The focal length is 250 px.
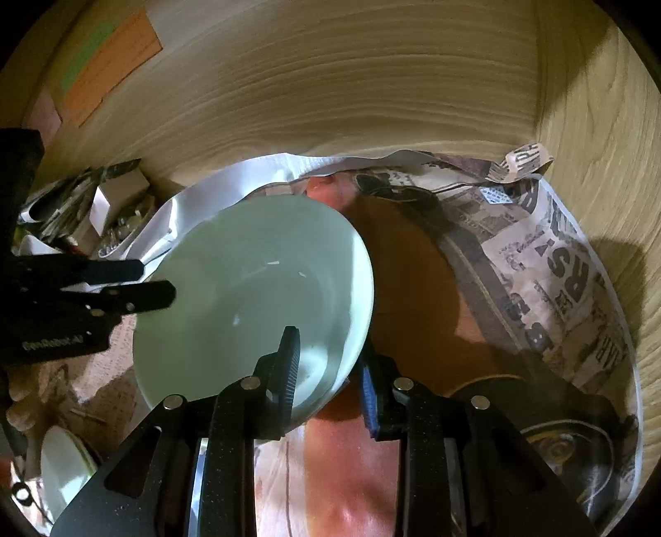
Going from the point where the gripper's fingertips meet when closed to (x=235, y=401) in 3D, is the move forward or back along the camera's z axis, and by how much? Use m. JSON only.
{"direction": "back", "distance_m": 0.061}

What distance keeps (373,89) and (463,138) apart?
0.291ft

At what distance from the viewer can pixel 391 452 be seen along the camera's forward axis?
0.319 feet

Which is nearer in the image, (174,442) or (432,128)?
(174,442)

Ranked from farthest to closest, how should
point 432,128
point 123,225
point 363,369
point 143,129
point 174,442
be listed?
point 123,225, point 143,129, point 432,128, point 363,369, point 174,442

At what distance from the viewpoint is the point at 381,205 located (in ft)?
0.69

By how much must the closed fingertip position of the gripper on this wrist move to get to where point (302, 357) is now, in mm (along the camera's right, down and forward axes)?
(-13, 12, 11)

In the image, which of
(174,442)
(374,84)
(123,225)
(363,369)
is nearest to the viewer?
(174,442)

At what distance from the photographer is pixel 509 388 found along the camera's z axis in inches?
3.78

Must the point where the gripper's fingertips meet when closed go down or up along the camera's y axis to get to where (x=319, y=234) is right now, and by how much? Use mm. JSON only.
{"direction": "up", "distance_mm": 60}

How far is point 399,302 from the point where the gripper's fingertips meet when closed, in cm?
5.1

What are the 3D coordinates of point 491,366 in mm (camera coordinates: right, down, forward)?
(89, 49, 107)

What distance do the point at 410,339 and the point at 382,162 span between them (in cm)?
16.0

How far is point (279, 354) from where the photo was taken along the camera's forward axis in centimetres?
9.6

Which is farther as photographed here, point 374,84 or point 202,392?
point 374,84

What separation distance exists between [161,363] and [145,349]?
0.01 meters

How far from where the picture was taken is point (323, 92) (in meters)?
0.17

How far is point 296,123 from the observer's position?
0.20 m

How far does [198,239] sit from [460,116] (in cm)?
23.0

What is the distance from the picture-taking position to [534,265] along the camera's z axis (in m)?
0.13

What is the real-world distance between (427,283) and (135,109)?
33.0 cm

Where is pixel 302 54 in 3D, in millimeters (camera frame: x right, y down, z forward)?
(-16, -169, 143)

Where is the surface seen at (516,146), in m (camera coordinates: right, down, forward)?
(0.173, -0.115, 0.158)

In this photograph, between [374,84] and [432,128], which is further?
[432,128]

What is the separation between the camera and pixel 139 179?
24.1cm

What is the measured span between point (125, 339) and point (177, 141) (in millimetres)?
211

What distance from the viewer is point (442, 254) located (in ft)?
0.52
